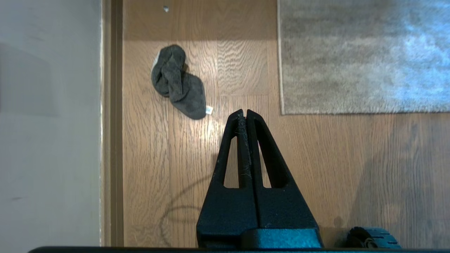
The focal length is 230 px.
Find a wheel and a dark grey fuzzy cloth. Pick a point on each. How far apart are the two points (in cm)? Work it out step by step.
Wheel: pixel (364, 237), depth ≈ 50.3 cm
Dark grey fuzzy cloth: pixel (177, 84), depth ≈ 51.4 cm
Offset across the image ≈ 53.5 cm
Depth offset = 51.4 − 50.3 = 1.1 cm
Straight-line distance = √(offset across the image² + depth offset²) = √(53.5² + 1.1²) = 53.5 cm
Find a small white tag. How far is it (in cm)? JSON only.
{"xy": [210, 108], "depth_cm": 58.5}
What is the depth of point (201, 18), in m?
0.590
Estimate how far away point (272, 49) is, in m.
0.587
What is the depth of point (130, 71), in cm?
58.6
